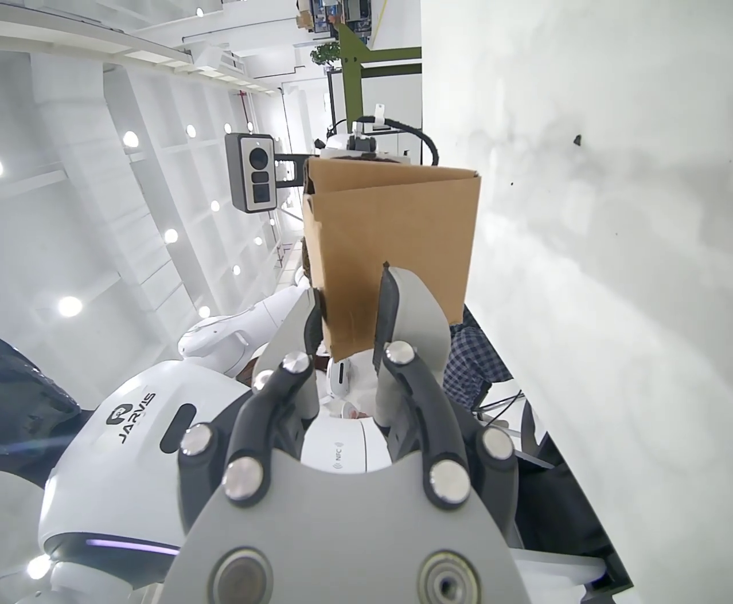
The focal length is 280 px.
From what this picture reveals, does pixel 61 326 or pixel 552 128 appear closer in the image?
pixel 552 128

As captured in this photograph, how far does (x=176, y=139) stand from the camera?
4112mm

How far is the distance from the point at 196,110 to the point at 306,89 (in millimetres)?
2304

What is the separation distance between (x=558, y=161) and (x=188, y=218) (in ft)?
17.307

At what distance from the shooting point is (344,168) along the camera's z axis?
118mm

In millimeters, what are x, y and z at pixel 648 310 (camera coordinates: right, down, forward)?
(176, 6, 161)

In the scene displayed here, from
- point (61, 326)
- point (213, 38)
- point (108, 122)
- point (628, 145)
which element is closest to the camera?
point (628, 145)

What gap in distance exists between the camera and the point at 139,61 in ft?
10.874

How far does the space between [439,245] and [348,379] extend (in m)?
0.951

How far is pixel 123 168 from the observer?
11.317 ft

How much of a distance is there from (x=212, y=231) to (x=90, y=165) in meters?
1.980

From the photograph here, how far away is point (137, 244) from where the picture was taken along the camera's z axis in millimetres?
3599

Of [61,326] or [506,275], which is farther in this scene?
[61,326]

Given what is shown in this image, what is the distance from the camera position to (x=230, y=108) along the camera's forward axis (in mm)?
5460

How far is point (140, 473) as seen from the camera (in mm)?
302

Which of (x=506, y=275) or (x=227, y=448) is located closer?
(x=227, y=448)

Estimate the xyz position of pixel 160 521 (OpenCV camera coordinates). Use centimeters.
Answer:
(-23.7, 25.5, 29.3)

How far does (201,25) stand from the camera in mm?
3516

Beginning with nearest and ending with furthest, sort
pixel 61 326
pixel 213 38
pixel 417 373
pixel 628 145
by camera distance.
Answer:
1. pixel 417 373
2. pixel 628 145
3. pixel 61 326
4. pixel 213 38

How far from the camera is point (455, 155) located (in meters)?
0.441

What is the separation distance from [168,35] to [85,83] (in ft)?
4.869

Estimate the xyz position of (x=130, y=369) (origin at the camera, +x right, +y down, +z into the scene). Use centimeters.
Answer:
(-331.6, 96.0, 362.4)

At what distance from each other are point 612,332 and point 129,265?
4.761 meters
